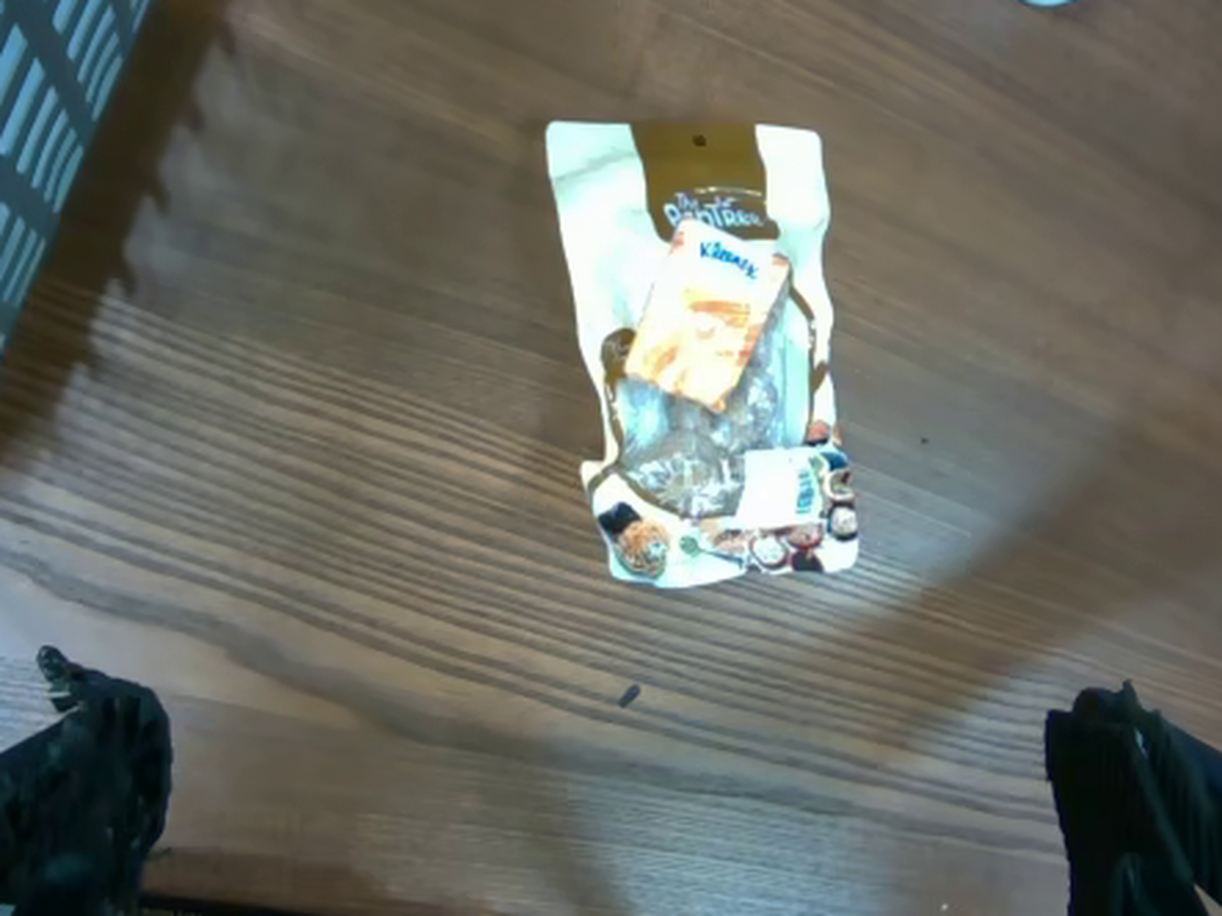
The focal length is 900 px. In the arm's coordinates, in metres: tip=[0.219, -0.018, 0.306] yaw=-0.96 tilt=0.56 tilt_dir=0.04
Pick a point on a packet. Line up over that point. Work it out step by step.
Packet: at (688, 200)
Where the gripper would land: (380, 500)
Gap right in the picture ≈ 0.138 m
Gap up in the picture ≈ 0.143 m
Picture right, in the arm's axes = (cos(yaw), sin(yaw)) = (cos(-0.96), sin(-0.96)) = (0.574, -0.819)
Picture up, in the arm's axes = (-sin(yaw), cos(yaw)) = (0.819, 0.574)
Move = gap right * picture right + gap up * picture up = 0.138 * (0.574, -0.819) + 0.143 * (0.819, 0.574) = (0.196, -0.031) m
Target = tip + move = (0.219, -0.018) + (0.196, -0.031) = (0.415, -0.049) m
Distance to move = sqrt(0.196^2 + (-0.031)^2) = 0.198 m
Already lined up (within 0.02 m)? 0.198 >= 0.02, so no
